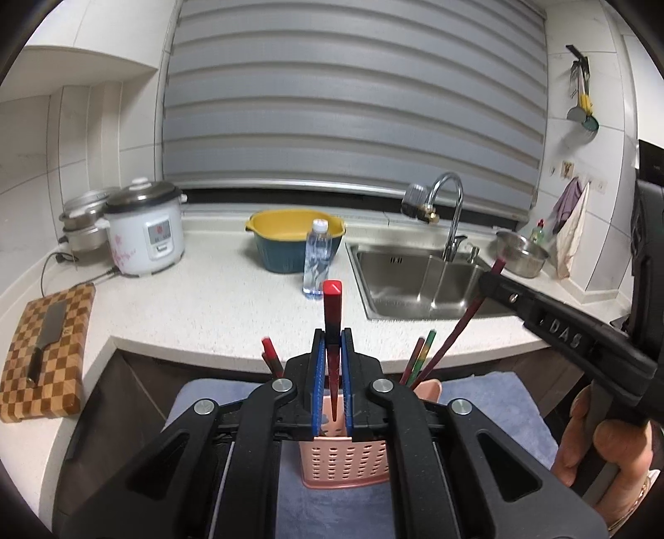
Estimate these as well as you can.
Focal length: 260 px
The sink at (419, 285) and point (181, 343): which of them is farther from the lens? The sink at (419, 285).
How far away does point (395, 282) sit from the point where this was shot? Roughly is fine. 947 mm.
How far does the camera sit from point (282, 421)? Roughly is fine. 64 mm.
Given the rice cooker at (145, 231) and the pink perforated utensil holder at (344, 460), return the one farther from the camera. The rice cooker.
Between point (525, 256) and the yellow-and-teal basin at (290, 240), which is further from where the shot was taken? Point (525, 256).
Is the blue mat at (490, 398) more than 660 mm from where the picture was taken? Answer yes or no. No.
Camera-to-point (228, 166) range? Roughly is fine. 815 mm.
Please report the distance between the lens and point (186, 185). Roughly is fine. 822 mm.
